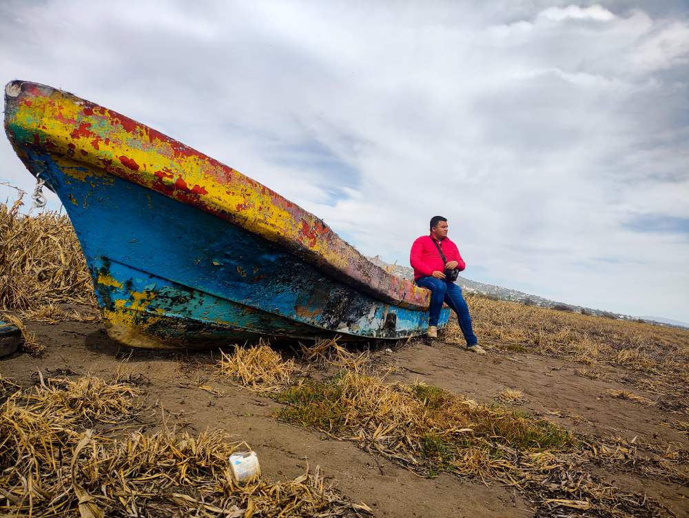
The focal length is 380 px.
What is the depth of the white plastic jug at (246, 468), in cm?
142.5
